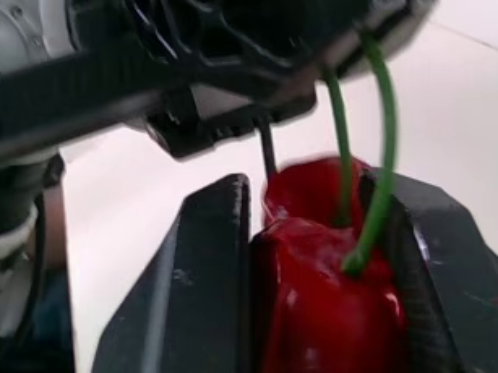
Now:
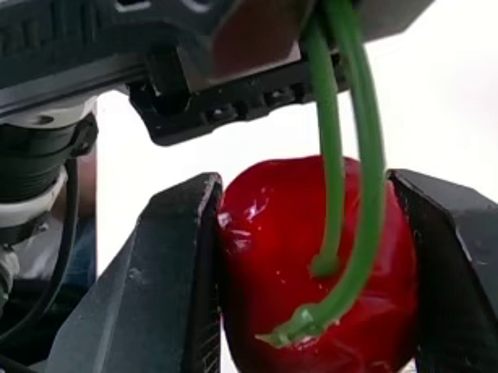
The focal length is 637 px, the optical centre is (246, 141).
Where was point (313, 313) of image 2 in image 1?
moved
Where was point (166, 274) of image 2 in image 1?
on the gripper
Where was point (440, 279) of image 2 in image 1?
on the gripper
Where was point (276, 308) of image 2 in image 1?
moved
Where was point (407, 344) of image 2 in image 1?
on the gripper
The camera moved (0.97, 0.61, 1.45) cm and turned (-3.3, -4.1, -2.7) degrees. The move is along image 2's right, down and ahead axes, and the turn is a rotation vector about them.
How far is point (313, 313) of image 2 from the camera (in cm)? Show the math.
Match in image 1: it moved, so can't triangulate
Depth by eye ~ 6.9 cm
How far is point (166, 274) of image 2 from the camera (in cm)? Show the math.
Match in image 1: it moves with the camera, so can't triangulate
Depth by eye ~ 6.7 cm
